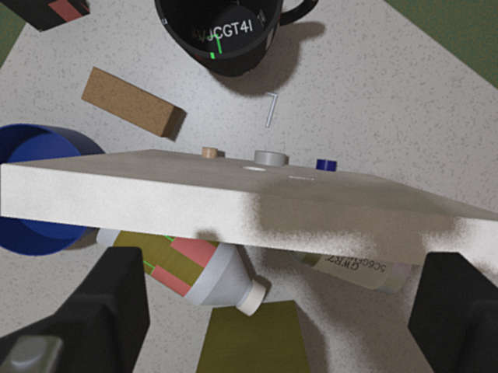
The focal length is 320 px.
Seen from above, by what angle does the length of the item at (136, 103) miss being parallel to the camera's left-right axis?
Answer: 26°.
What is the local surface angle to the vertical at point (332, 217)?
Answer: 90°.
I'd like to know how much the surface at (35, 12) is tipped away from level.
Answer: 75°.
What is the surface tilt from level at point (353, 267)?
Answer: 18°.
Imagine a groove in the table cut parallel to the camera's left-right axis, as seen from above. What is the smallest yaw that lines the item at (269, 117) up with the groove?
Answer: 75°.
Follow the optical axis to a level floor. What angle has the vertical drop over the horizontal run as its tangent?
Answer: 81°.
